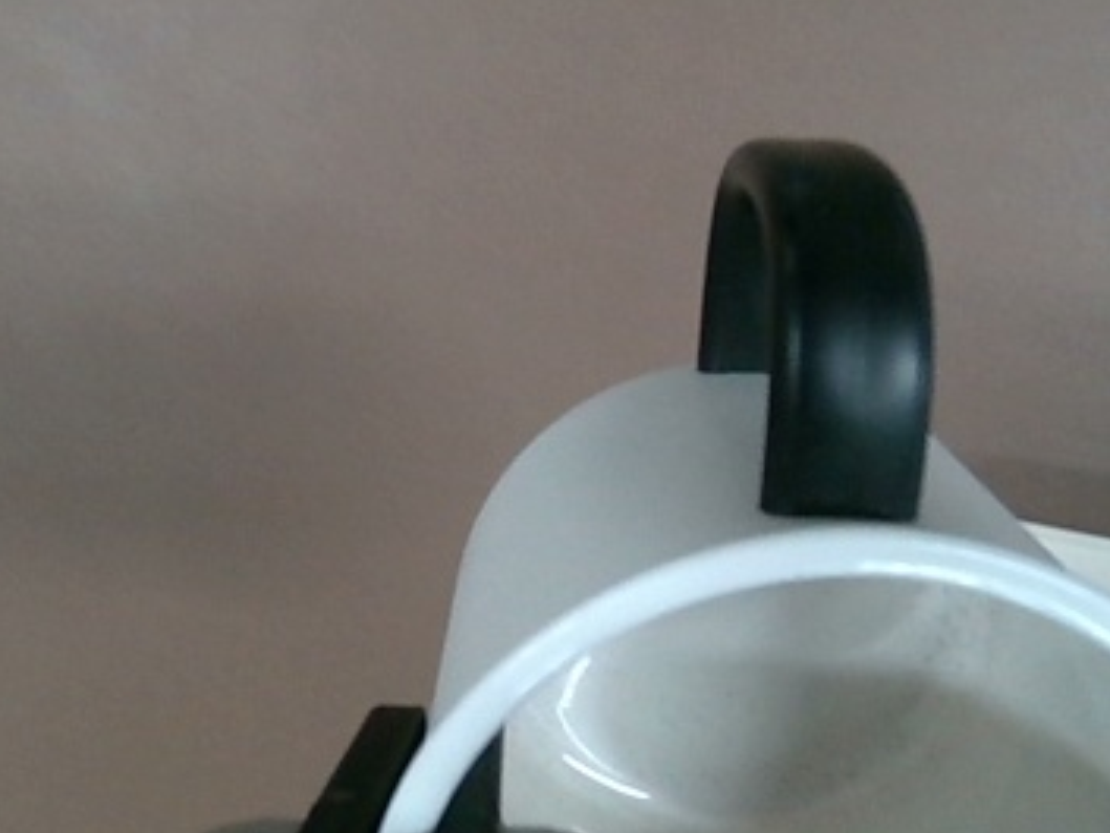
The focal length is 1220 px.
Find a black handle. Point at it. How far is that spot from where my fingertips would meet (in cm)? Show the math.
Where the fingertips would meet: at (421, 819), depth ≈ 16.4 cm
Black handle: at (825, 325), depth ≈ 11.9 cm
Forward = object depth - fingertip depth = 11.9 - 16.4 = -4.5 cm
Right of the fingertips ≈ 4.2 cm
Down from the fingertips ≈ -6.5 cm
Total distance = √(forward² + right² + down²) = √((-4.5)² + 4.2² + (-6.5)²) = 9.0 cm
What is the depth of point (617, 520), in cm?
13.5
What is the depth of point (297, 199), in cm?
45.7
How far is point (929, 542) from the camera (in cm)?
11.6
